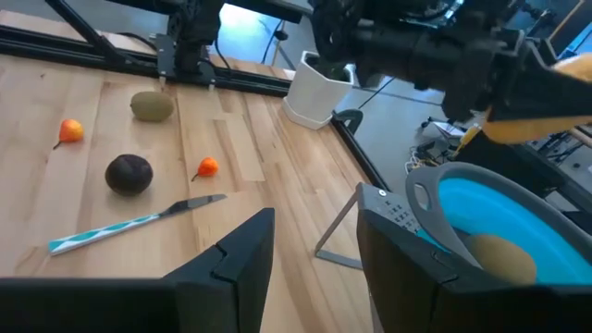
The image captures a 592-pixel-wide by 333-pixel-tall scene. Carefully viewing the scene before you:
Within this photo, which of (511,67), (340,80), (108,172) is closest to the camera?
(511,67)

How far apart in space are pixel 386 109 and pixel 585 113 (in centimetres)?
330.0

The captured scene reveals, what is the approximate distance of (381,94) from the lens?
11.990 ft

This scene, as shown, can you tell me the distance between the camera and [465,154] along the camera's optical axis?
2.346m

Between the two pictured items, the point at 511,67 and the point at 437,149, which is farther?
the point at 437,149

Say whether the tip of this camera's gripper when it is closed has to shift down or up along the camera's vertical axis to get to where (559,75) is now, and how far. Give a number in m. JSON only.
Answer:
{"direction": "up", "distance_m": 0.083}

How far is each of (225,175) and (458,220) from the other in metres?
0.358

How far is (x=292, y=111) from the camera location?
0.731m

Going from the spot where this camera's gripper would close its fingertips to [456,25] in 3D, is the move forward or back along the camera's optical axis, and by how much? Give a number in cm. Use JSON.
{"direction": "forward", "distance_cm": 15.9}

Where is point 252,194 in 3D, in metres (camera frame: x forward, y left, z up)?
(0.511, 0.069, -0.044)

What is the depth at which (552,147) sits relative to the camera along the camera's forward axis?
2.571m

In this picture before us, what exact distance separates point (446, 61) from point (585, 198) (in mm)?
2411

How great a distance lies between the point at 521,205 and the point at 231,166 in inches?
16.78

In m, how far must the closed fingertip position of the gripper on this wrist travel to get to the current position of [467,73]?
0.178

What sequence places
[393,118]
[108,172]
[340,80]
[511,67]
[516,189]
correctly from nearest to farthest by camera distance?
[511,67] < [516,189] < [108,172] < [340,80] < [393,118]

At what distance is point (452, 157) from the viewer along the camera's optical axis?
254.2 centimetres

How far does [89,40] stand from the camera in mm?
579

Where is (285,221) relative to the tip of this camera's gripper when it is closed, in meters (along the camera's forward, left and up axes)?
(0.385, 0.025, -0.069)

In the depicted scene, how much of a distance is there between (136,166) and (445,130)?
3.156 m

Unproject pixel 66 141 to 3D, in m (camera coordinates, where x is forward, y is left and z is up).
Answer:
(0.447, 0.343, 0.040)

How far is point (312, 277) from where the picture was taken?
0.436 meters

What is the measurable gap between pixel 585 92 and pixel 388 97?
3672 millimetres

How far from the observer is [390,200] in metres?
0.375

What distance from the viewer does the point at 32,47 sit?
560 millimetres

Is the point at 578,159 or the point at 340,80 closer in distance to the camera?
the point at 340,80

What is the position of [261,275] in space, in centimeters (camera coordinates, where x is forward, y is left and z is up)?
(8.4, 0.9, -3.0)

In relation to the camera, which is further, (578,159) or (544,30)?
(578,159)
